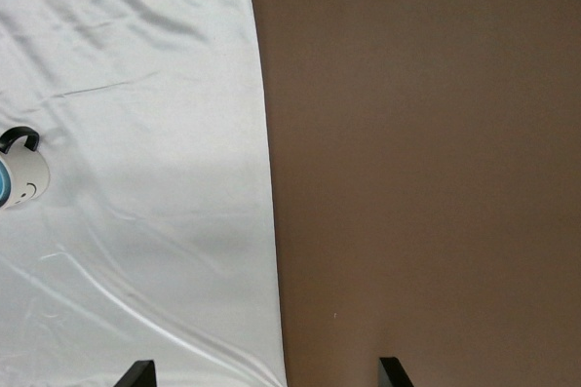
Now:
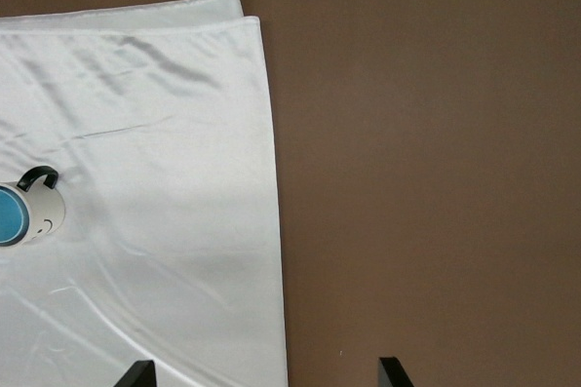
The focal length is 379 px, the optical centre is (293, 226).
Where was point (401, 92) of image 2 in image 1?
[398, 43]
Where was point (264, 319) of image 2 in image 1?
[258, 282]
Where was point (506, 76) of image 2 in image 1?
[510, 25]
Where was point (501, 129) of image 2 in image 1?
[502, 83]
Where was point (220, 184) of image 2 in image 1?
[209, 145]
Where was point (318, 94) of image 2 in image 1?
[310, 46]
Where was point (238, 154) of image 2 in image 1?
[227, 112]
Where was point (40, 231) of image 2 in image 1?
[24, 195]
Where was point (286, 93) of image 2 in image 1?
[276, 45]
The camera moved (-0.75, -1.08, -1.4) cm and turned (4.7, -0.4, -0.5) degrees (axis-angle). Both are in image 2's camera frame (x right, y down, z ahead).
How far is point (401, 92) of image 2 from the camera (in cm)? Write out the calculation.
In image 1: (398, 43)
Lens distortion: small
With the camera's turn undone = (398, 43) rotated by (-4.7, 0.4, 0.5) degrees = (399, 81)
Parallax in y = 81 - 92 = -11 px
Pixels from centre = 81 - 226 = -145 px
Depth = (focal length * move down - pixels from centre * move ahead) / parallax = (379 * (-1.08) - (-145) * (-1.4)) / (-11) = (-409.32 - 203) / (-11) = -612.32 / (-11) = 55.7 cm
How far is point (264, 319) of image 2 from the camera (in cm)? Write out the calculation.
In image 1: (258, 282)
Lens distortion: small
With the camera's turn undone = (258, 282) rotated by (-4.7, 0.4, 0.5) degrees = (260, 314)
Parallax in y = 314 - 319 = -5 px, too small to triangulate
Estimated depth: about 62.8 cm
